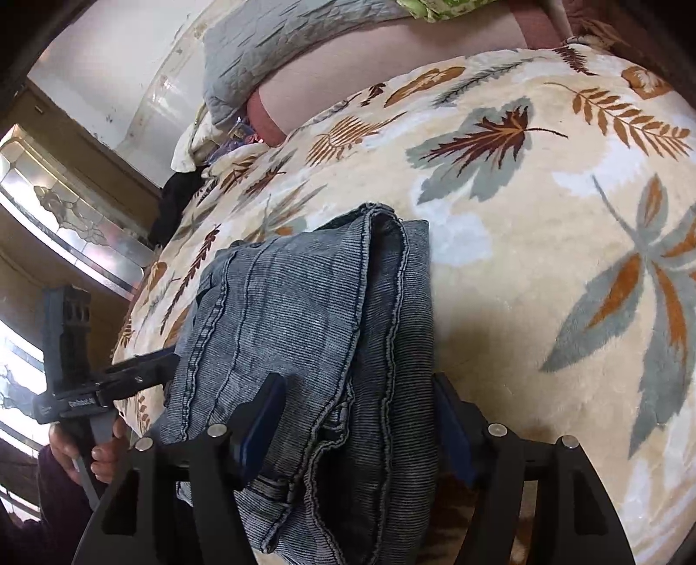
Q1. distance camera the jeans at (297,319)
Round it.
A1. Relative to the camera, the jeans at (297,319) sits at a depth of 13 centimeters.

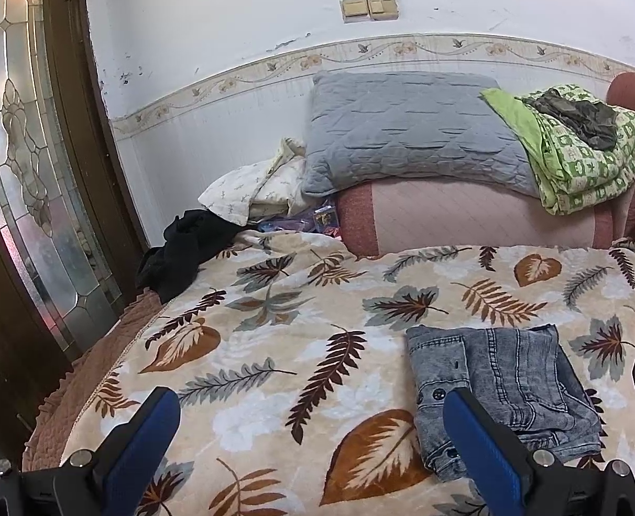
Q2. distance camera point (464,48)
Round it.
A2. Relative to the camera, point (464,48) sits at a depth of 78 centimeters.

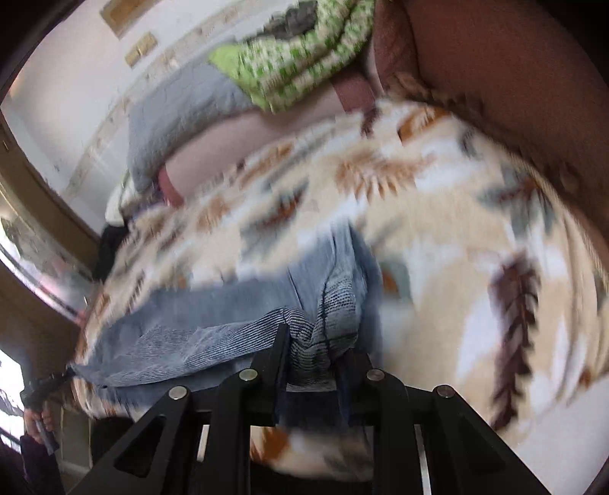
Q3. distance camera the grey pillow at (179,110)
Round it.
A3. Relative to the camera, the grey pillow at (179,110) sits at a depth of 53 centimeters.

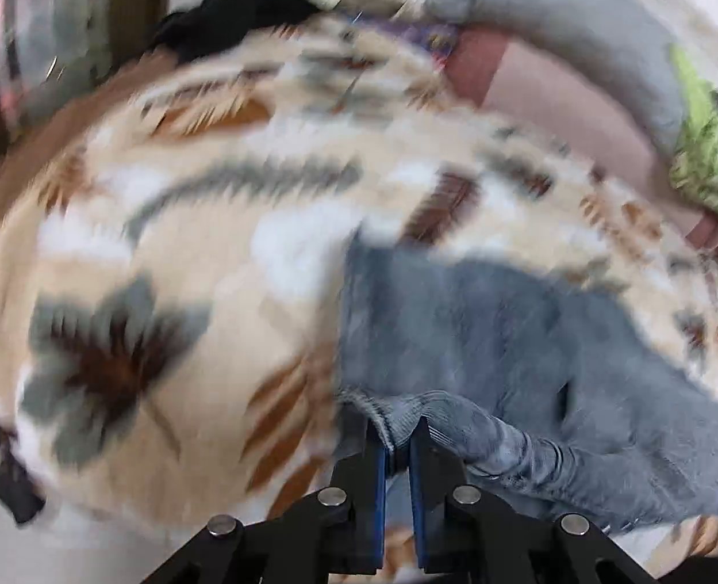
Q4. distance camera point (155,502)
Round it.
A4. Relative to the camera, point (155,502) sits at a depth of 14 centimeters.

